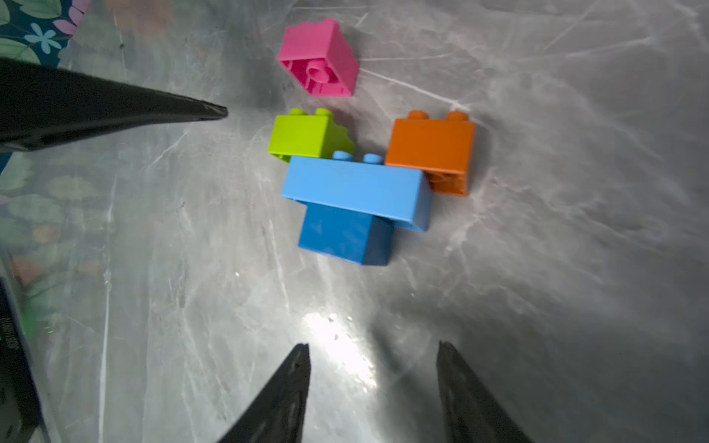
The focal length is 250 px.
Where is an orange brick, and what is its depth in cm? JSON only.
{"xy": [431, 144], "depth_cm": 9.2}
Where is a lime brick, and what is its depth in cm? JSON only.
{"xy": [302, 134], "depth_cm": 11.3}
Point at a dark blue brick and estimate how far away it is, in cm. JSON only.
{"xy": [345, 234], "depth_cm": 9.7}
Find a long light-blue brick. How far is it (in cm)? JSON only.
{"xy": [356, 188], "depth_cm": 9.8}
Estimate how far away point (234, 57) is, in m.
0.199
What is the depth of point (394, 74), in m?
0.140
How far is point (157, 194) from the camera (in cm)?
20.4
